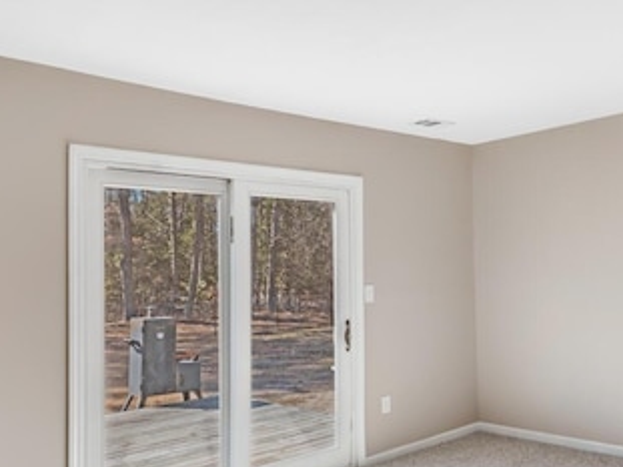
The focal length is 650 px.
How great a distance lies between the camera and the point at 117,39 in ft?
9.91

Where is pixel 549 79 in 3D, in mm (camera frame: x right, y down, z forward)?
(1309, -845, 3459)

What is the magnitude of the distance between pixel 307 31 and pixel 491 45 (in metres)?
0.85

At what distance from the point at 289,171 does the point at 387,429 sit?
1954mm

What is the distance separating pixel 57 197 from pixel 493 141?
3226 millimetres

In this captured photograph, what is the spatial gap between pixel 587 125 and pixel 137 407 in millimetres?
3462

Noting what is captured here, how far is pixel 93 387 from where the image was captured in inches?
134

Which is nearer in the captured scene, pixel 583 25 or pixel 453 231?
pixel 583 25

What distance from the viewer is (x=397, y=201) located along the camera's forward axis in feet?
15.6

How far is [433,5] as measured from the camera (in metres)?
2.54

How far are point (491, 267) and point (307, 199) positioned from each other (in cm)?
172

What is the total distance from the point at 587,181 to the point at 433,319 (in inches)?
60.5

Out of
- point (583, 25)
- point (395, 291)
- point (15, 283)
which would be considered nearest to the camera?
point (583, 25)

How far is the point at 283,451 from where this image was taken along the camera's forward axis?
4.08 m

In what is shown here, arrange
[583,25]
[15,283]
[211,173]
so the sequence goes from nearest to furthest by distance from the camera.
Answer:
[583,25] < [15,283] < [211,173]

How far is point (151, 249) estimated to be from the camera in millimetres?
3695

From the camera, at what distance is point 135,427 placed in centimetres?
361

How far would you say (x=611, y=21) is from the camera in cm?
264

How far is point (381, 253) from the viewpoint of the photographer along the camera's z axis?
4632 millimetres

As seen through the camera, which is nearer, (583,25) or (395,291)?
(583,25)

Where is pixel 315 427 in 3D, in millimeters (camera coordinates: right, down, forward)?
(36, 1293, 4272)

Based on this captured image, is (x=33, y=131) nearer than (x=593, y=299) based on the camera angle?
Yes

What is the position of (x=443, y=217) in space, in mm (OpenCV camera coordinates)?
(1052, -124, 5040)
